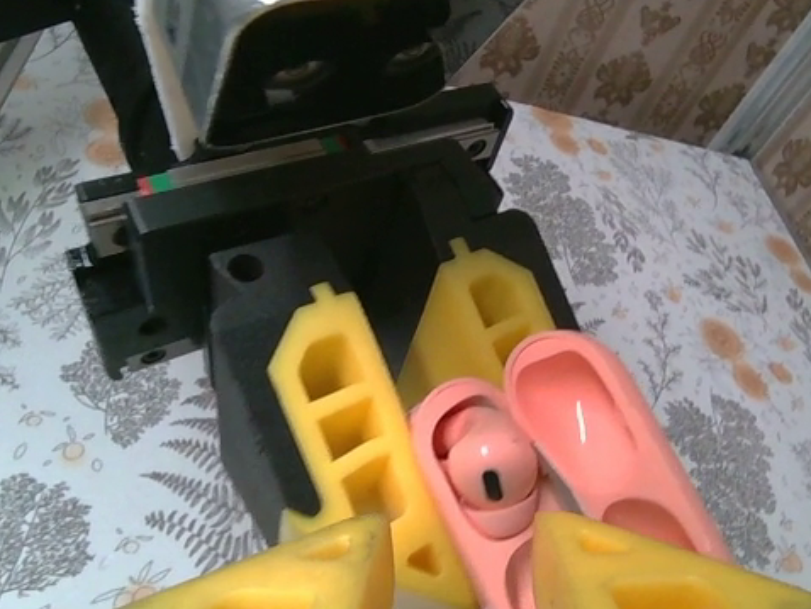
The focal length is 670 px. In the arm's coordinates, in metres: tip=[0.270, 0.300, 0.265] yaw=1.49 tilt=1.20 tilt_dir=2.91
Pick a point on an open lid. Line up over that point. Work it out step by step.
Open lid: at (587, 411)
Where the gripper would land: (414, 596)
Gap right in the picture: about 0.025 m
Gap up in the picture: about 0.027 m
Picture right, in the arm's axes = (cos(yaw), sin(yaw)) = (cos(1.49), sin(1.49)) = (0.081, 0.997)
Picture up, in the arm's axes = (-sin(yaw), cos(yaw)) = (-0.997, 0.081)
Move = gap right * picture right + gap up * picture up = 0.025 * (0.081, 0.997) + 0.027 * (-0.997, 0.081) = (-0.025, 0.027) m
New position = tip + move = (0.270, 0.300) + (-0.025, 0.027) = (0.245, 0.327) m
Length of the move = sqrt((-0.025)^2 + 0.027^2) = 0.037 m
Already lined up (within 0.02 m)? 0.037 >= 0.02, so no
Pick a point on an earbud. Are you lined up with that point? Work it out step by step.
Earbud: at (491, 472)
Where the gripper would land: (414, 596)
Gap right in the picture: about 0.007 m
Gap up in the picture: about 0.015 m
Picture right, in the arm's axes = (cos(yaw), sin(yaw)) = (cos(1.49), sin(1.49)) = (0.081, 0.997)
Picture up, in the arm's axes = (-sin(yaw), cos(yaw)) = (-0.997, 0.081)
Move = gap right * picture right + gap up * picture up = 0.007 * (0.081, 0.997) + 0.015 * (-0.997, 0.081) = (-0.014, 0.008) m
New position = tip + move = (0.270, 0.300) + (-0.014, 0.008) = (0.256, 0.308) m
Length of the move = sqrt((-0.014)^2 + 0.008^2) = 0.016 m
Lined up (within 0.02 m)? 0.016 < 0.02, so yes
